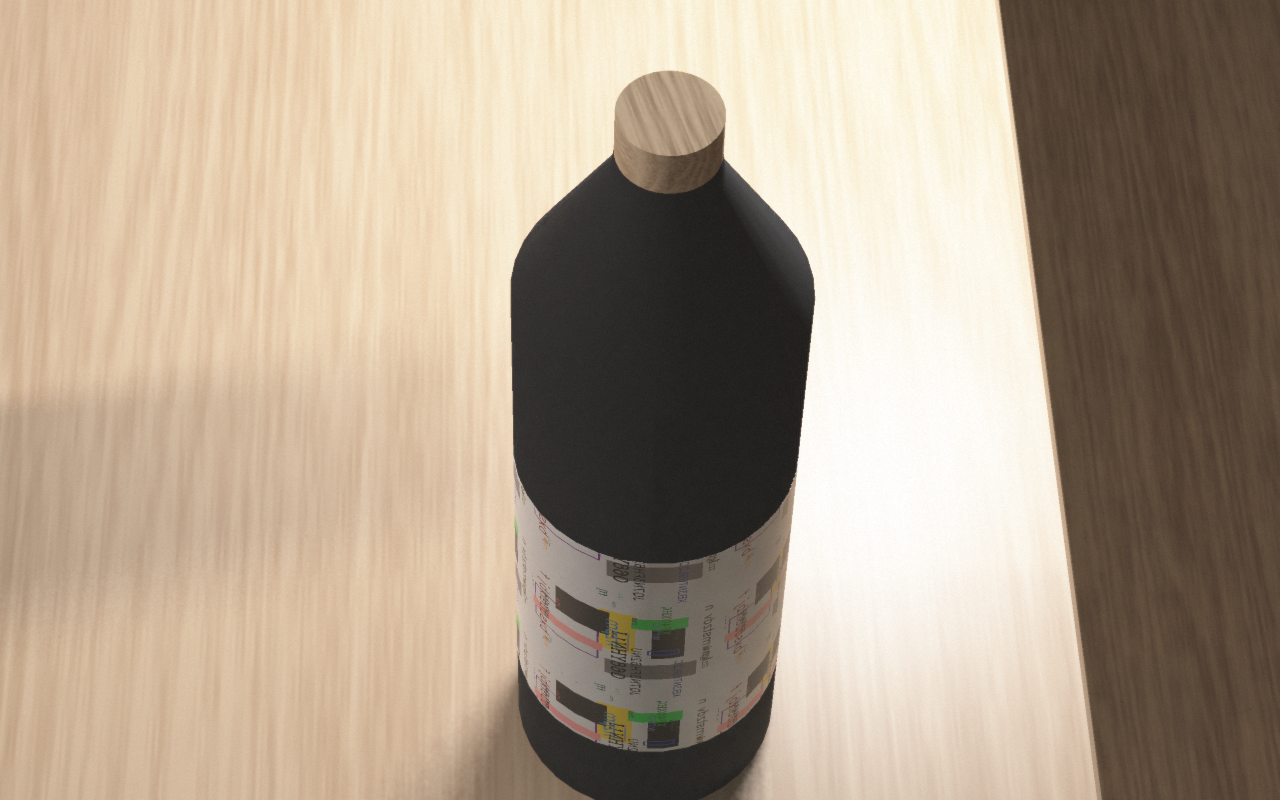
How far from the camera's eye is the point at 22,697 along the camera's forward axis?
111.9 centimetres

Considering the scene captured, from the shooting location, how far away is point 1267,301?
228.5 centimetres

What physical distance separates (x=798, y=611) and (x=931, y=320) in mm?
140

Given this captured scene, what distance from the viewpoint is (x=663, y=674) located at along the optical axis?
1026 millimetres

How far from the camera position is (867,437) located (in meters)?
1.189

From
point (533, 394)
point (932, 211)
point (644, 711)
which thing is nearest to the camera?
point (533, 394)

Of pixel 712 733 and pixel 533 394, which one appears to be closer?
pixel 533 394

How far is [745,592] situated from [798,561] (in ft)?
0.506

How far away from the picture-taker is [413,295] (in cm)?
122.3

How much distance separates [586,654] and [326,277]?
25.8cm

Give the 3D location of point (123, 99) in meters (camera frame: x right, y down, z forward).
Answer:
(-0.203, -0.118, 1.276)

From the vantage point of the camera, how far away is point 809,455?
3.885 ft

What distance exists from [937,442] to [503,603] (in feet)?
0.566

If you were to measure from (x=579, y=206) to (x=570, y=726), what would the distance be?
231 mm

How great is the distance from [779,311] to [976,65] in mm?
407

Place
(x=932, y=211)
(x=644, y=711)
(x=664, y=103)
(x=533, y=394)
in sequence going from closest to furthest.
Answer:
(x=664, y=103), (x=533, y=394), (x=644, y=711), (x=932, y=211)

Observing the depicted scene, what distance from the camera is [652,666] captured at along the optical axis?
1.022m

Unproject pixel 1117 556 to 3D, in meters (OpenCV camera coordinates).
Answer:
(0.318, 0.104, 2.159)

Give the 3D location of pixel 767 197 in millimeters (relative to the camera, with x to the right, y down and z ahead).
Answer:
(49, -78, 1254)

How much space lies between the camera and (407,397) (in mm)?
1196

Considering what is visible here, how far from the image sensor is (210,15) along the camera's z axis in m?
1.302

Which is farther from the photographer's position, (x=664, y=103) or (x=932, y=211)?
(x=932, y=211)
